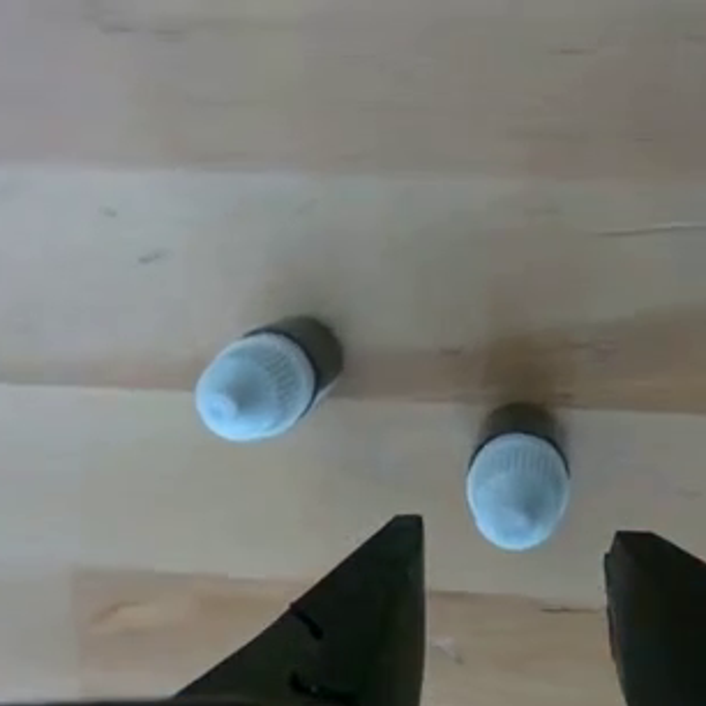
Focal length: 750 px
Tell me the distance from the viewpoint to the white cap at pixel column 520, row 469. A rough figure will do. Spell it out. thirteen centimetres
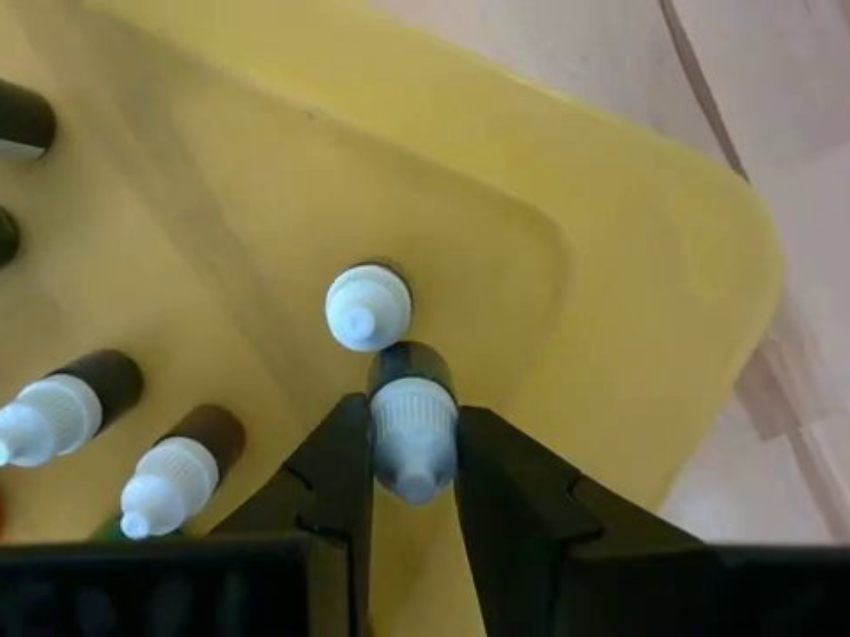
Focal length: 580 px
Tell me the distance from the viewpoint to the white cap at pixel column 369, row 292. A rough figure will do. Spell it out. twelve centimetres
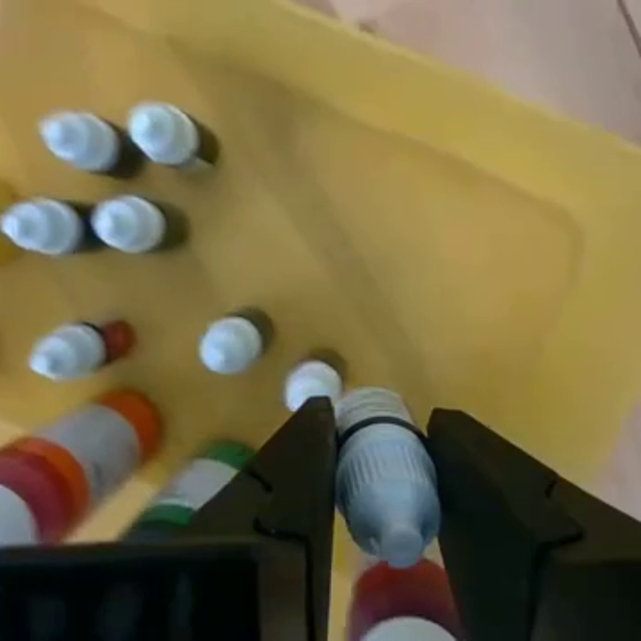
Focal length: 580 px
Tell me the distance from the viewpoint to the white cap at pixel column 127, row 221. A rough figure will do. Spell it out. eighteen centimetres
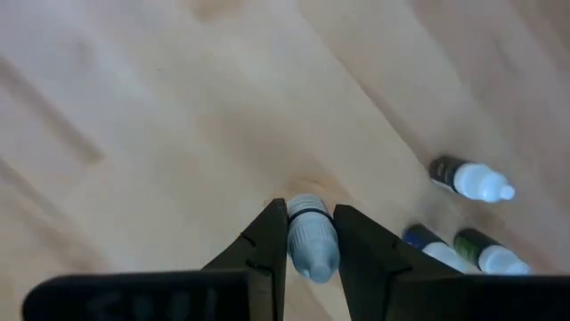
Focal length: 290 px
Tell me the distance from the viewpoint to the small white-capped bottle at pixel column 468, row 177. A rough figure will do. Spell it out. fourteen centimetres
